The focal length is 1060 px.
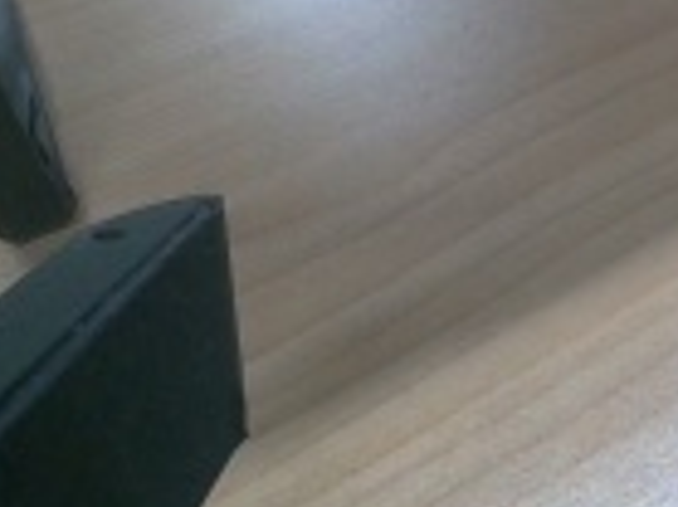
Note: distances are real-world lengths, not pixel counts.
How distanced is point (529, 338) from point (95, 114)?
0.356ft

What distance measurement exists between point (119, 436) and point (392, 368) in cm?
8.6

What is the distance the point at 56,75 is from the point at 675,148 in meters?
0.13

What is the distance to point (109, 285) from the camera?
0.09m

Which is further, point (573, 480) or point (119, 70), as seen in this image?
point (119, 70)

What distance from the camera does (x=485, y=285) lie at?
0.17 metres

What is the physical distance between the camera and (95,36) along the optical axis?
9.74 inches

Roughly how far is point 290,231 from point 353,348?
0.03 meters

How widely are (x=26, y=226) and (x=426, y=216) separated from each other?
70 mm

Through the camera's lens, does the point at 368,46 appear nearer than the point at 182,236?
No

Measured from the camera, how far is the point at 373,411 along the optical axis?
0.535ft

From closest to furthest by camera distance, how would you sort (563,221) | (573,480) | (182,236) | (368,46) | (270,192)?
(182,236) → (573,480) → (563,221) → (270,192) → (368,46)

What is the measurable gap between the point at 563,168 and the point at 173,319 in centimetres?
10.8

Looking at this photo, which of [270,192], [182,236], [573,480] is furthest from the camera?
[270,192]

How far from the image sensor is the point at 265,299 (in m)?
0.18

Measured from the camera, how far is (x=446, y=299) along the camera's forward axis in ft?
0.57

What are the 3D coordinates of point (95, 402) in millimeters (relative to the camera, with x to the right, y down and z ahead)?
(-16, 10, 81)

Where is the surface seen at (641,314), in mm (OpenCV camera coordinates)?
(47, 10, 161)

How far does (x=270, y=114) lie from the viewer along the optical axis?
0.21 meters

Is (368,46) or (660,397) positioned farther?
(368,46)

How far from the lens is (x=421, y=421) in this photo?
16.0 centimetres

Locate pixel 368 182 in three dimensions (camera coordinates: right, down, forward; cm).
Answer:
(0.6, -1.3, 19.5)

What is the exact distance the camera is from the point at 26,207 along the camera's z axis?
199 millimetres
